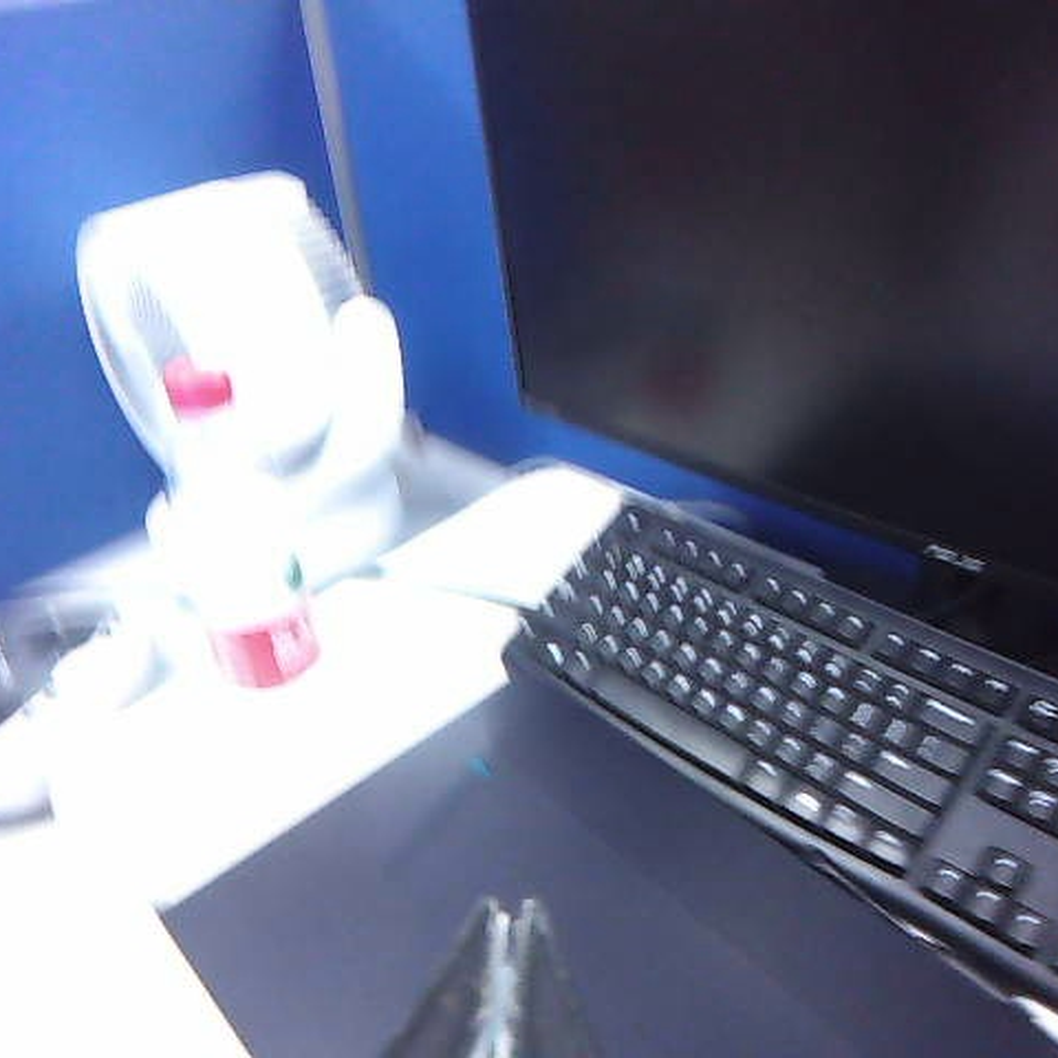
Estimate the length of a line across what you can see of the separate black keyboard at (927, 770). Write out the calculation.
Actual size ~ 14.3 cm
Opposite edges: (868, 890), (986, 653)
Size in pixels = sqrt((986 - 868)**2 + (890 - 653)**2) = 265 px
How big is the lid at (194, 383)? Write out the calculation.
Actual size ~ 3.0 cm
Opposite edges: (169, 392), (227, 373)
Size in pixels = sqrt((227 - 169)**2 + (392 - 373)**2) = 61 px
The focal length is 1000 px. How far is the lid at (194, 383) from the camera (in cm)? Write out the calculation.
Depth = focal length * actual size / size in pixels = 1000 * 3.0 / 61 = 49.2 cm
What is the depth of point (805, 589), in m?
0.604
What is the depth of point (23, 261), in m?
0.759
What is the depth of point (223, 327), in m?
0.678
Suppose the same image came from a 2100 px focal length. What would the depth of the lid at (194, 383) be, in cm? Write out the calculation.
Depth = focal length * actual size / size in pixels = 2100 * 3.0 / 61 = 103.3 cm
